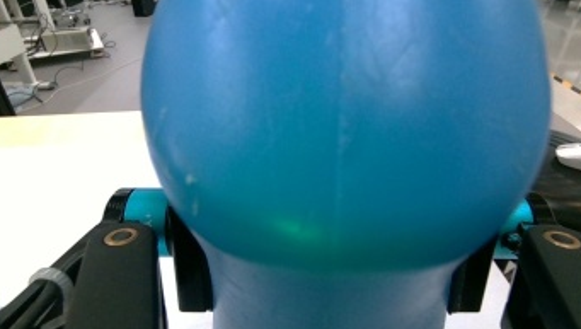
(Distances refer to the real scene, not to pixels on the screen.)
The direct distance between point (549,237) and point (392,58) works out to 5.0 centimeters.
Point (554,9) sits 390.0 centimeters from the camera.
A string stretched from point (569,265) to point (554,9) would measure 499.1 centimeters.
